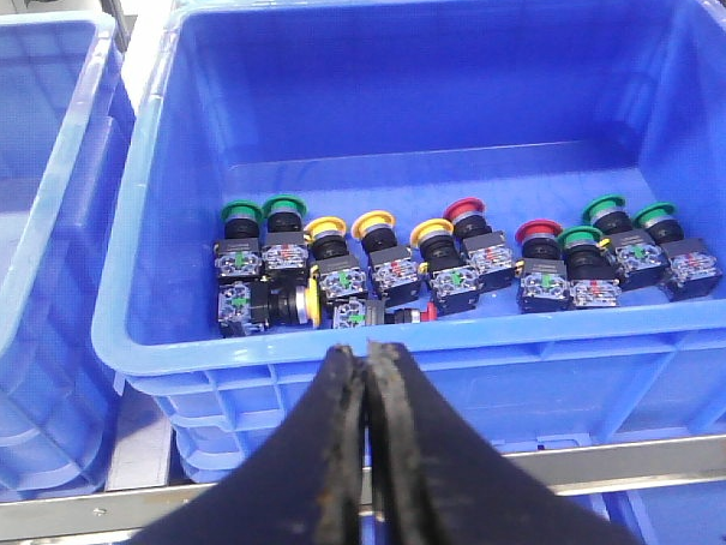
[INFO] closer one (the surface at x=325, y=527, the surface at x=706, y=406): The surface at x=325, y=527
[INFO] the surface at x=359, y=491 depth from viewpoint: 0.101 m
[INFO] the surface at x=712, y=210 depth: 0.467 m
